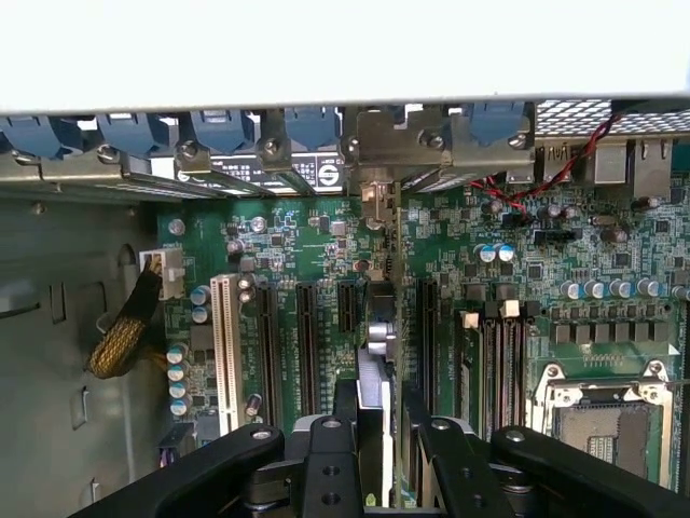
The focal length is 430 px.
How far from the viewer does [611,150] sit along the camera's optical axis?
0.606ft

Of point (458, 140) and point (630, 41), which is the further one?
point (458, 140)

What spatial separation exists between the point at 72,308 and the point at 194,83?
5.27 inches

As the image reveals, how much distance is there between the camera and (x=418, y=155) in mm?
105

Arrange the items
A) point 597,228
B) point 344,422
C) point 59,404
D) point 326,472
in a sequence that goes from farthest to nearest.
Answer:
point 597,228 → point 59,404 → point 344,422 → point 326,472

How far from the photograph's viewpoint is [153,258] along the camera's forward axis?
0.193 meters

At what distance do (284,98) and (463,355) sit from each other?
0.188m

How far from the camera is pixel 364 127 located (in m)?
0.104

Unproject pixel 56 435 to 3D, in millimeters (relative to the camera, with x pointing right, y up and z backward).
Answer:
(-102, -61, -148)

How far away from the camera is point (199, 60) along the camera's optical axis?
0.201 feet

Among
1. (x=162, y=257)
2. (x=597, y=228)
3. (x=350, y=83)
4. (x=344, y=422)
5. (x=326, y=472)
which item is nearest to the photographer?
(x=350, y=83)

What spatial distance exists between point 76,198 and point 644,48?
164mm

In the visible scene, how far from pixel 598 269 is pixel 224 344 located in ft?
0.639

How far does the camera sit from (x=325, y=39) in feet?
0.201

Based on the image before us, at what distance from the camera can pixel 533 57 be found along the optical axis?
62 mm

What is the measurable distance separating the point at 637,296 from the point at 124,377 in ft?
0.847

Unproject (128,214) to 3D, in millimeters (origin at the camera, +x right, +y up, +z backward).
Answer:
(-103, 24, -202)

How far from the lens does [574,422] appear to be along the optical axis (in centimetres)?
22.4

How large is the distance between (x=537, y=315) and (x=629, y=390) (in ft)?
0.236

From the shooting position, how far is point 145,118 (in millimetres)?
90

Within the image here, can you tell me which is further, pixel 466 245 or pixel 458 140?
pixel 466 245

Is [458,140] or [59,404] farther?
[59,404]

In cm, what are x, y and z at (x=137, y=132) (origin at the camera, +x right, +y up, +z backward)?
(-4.5, 2.9, -9.2)
